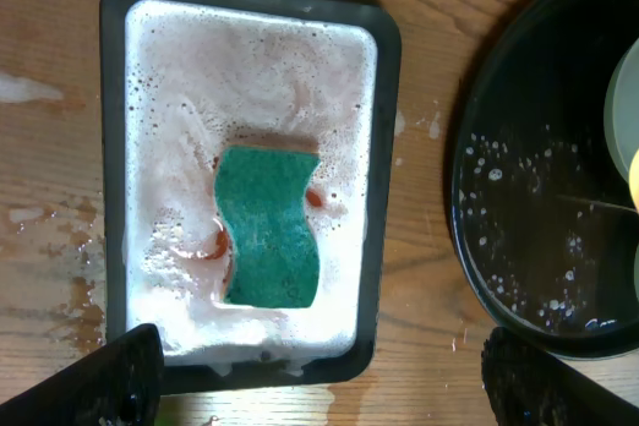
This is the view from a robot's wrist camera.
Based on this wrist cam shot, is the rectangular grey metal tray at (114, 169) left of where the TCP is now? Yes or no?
yes

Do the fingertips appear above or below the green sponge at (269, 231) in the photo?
below

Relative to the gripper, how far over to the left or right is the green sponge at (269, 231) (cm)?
left 3.8 cm

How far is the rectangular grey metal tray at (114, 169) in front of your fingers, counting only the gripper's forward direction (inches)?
around 6.6 in

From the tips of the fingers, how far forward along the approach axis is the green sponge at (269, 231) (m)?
around 0.171 m

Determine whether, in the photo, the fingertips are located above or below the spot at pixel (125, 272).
below

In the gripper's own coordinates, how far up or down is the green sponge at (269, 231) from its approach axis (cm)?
down 6.6 cm

